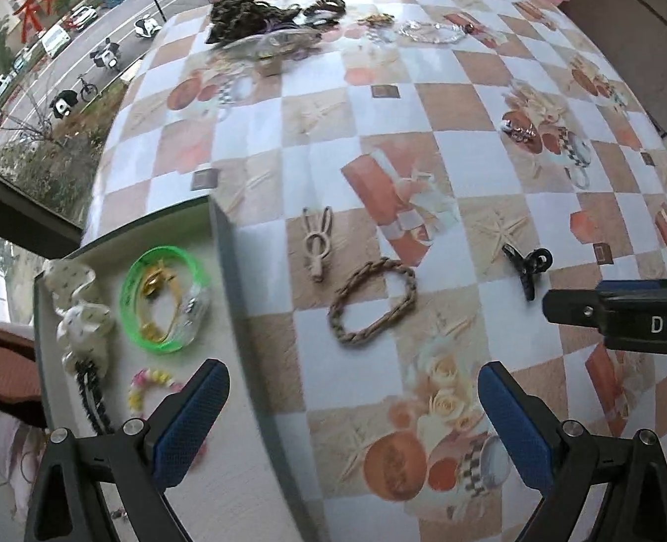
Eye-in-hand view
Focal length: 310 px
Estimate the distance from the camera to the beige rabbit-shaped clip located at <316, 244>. 20.8 cm
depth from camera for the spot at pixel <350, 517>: 16.0 cm
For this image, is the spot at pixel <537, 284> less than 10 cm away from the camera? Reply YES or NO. NO
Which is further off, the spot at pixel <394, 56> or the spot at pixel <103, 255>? the spot at pixel <394, 56>
